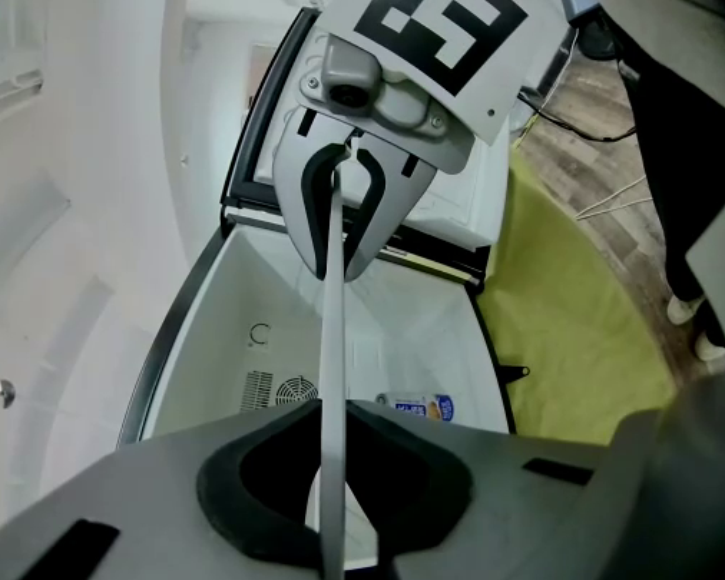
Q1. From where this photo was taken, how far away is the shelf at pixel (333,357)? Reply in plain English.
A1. The shelf at pixel (333,357) appears at a camera distance of 0.103m.

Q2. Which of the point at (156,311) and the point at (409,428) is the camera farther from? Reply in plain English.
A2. Comparing the point at (409,428) and the point at (156,311), the more distant object is the point at (156,311).

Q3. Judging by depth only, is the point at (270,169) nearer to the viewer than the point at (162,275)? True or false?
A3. true

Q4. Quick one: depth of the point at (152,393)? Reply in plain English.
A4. The point at (152,393) sits 0.121m from the camera.

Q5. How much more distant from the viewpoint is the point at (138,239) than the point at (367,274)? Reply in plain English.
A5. The distance from the camera to the point at (138,239) minus the distance to the point at (367,274) comes out to 1.235m.

